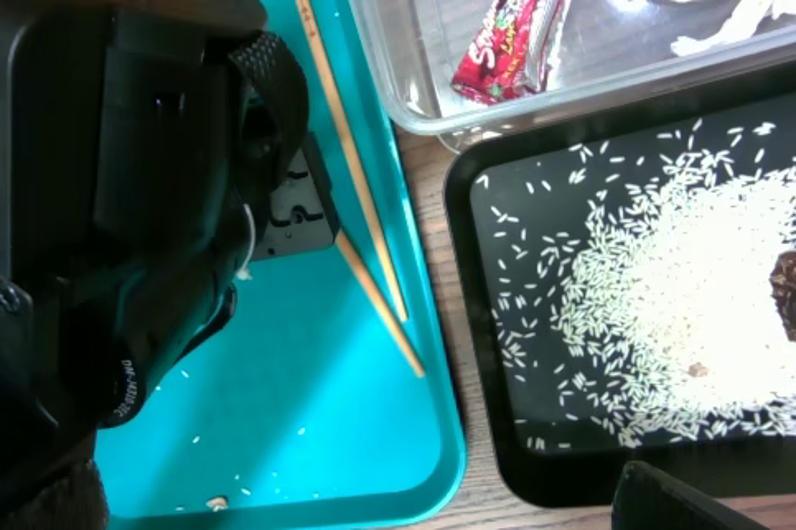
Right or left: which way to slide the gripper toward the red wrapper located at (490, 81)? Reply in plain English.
Right, that's it.
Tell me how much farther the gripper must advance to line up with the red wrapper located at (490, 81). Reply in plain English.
About 21.2 centimetres along the axis.
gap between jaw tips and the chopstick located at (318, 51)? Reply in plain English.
About 26.3 centimetres from the chopstick located at (318, 51).
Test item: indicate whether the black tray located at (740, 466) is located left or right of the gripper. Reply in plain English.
Should be right.
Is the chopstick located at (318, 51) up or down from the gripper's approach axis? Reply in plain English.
To aim directly at the chopstick located at (318, 51), the end effector must shift, in its own frame, up.
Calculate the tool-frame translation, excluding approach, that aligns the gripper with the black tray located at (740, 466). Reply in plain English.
Aligning the claw with the black tray located at (740, 466) in the tool frame takes 19.4 centimetres to the right and 11.9 centimetres down.
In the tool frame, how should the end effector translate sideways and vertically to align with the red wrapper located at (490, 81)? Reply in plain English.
You'd move 6.5 centimetres to the right and 5.8 centimetres up.
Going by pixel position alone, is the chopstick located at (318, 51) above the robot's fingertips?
Yes.
